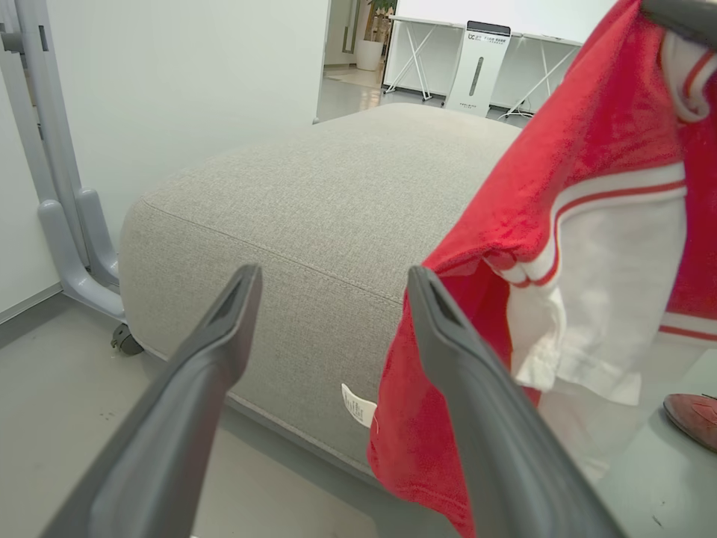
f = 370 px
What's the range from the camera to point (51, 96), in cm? About 48.5 cm.
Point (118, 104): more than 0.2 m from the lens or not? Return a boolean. true
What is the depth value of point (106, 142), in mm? About 589 mm from the camera.
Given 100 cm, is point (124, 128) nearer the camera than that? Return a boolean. true
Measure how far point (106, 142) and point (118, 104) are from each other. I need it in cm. I'd say 6.9 cm.
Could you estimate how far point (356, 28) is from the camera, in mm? Depth: 4138 mm.
